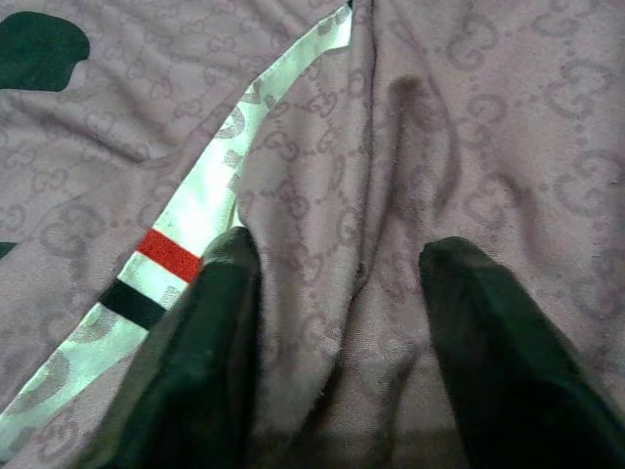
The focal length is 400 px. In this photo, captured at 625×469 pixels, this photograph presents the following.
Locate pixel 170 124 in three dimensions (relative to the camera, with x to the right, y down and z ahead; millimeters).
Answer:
(-52, -40, 149)

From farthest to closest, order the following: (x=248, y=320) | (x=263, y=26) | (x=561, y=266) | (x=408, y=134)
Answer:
(x=263, y=26) → (x=408, y=134) → (x=561, y=266) → (x=248, y=320)

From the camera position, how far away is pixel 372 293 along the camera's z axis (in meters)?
0.095

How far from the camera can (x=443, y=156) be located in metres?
0.109

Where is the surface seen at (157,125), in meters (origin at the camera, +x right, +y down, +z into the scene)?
(-0.057, -0.039, 0.149)

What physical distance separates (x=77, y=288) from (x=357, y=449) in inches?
2.96

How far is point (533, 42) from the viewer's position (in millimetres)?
116

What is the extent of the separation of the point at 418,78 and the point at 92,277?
102mm

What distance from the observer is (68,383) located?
3.55 inches

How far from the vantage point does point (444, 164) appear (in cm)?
10.9

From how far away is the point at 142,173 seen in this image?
0.409 feet

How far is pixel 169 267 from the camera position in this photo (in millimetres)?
101

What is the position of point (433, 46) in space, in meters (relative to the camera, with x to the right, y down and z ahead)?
(0.038, -0.058, 0.124)

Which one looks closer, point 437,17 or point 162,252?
point 162,252

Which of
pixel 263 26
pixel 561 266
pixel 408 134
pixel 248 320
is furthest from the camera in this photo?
pixel 263 26

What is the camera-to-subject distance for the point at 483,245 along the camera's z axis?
102mm

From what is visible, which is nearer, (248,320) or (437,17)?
(248,320)

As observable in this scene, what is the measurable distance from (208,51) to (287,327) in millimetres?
139

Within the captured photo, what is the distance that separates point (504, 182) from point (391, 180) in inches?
1.24

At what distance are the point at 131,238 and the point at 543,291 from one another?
0.102 m

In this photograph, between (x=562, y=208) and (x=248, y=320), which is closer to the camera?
(x=248, y=320)

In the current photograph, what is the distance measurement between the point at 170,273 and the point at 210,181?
0.092ft

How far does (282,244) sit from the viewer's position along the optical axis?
0.305ft
